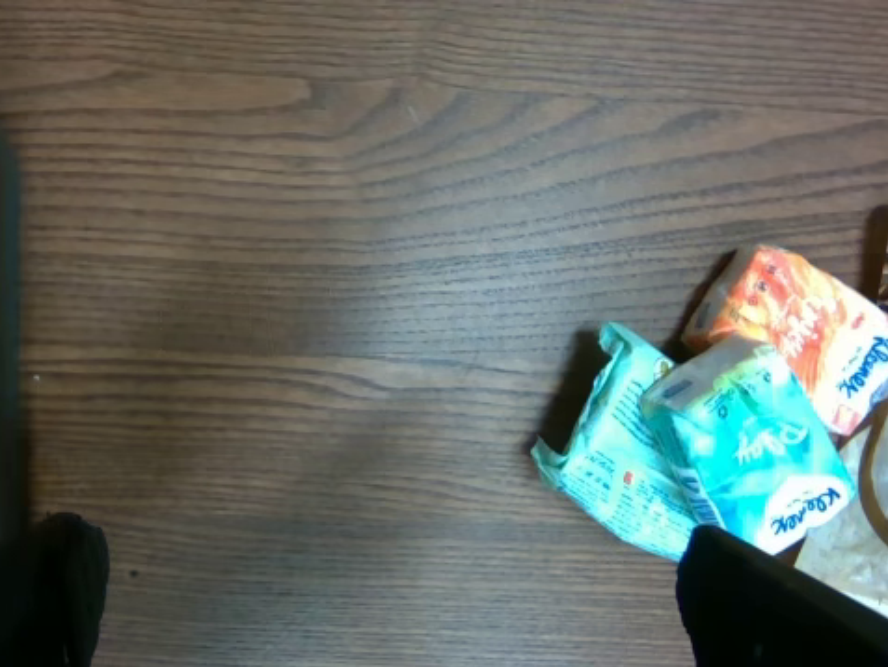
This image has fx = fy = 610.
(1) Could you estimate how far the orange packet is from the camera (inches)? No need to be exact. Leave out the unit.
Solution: 10
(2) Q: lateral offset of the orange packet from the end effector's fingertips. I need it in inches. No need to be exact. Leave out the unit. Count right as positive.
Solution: 6
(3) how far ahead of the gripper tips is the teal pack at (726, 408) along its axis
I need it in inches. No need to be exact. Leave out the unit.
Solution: 5
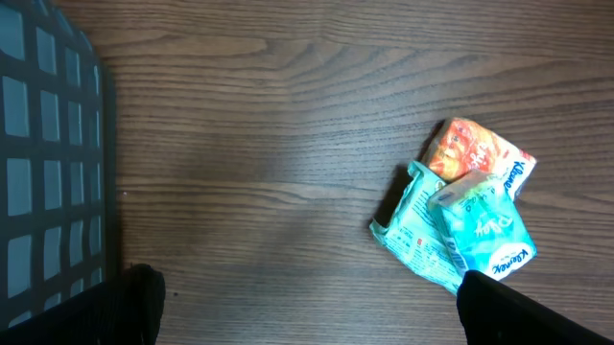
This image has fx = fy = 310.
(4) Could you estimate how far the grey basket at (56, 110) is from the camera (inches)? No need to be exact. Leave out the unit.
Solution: 7
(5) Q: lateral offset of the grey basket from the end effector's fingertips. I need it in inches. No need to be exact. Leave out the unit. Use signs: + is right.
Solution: -5
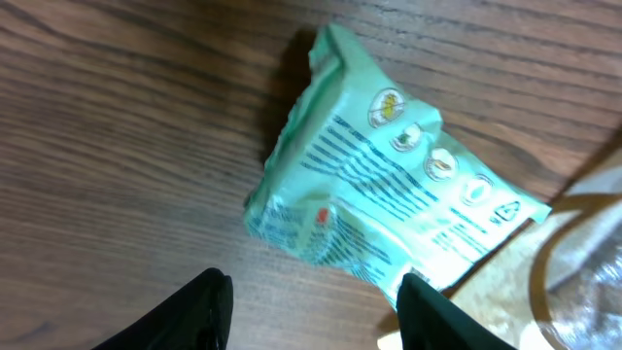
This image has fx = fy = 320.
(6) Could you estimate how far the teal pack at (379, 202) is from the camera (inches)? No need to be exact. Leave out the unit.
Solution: 5
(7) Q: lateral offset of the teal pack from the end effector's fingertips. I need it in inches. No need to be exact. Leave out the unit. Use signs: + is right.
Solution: 1
